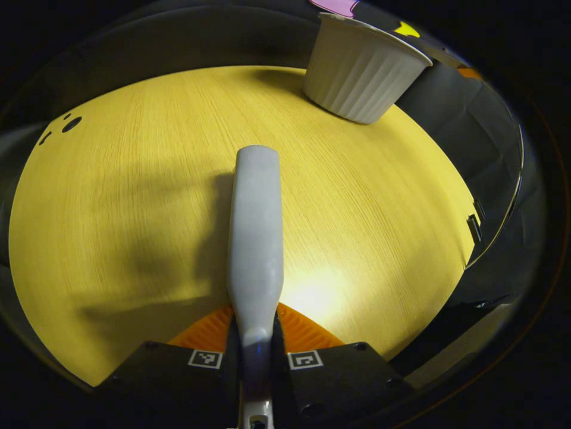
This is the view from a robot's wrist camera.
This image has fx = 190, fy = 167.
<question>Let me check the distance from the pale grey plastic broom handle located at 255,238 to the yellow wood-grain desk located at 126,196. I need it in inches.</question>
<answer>As the crow flies, the pale grey plastic broom handle located at 255,238 to the yellow wood-grain desk located at 126,196 is 5.8 inches.</answer>
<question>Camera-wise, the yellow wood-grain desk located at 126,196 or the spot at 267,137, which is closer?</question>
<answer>For the yellow wood-grain desk located at 126,196 versus the spot at 267,137, closer to the camera is the yellow wood-grain desk located at 126,196.</answer>
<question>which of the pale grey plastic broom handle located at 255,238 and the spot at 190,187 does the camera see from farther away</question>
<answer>For the pale grey plastic broom handle located at 255,238 versus the spot at 190,187, the deeper object is the spot at 190,187.</answer>
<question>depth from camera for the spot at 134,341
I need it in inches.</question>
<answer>The spot at 134,341 lies at roughly 3.6 inches from the camera.</answer>
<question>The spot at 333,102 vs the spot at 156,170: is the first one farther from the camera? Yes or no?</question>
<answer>yes</answer>
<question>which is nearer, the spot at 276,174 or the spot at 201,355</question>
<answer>Between the spot at 276,174 and the spot at 201,355, the one closer to the camera is the spot at 201,355.</answer>
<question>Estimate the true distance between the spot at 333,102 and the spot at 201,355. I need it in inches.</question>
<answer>The Euclidean distance from the spot at 333,102 to the spot at 201,355 measures 14.8 inches.</answer>
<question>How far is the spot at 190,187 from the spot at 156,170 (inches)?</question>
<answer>The direct distance between the spot at 190,187 and the spot at 156,170 works out to 1.9 inches.</answer>
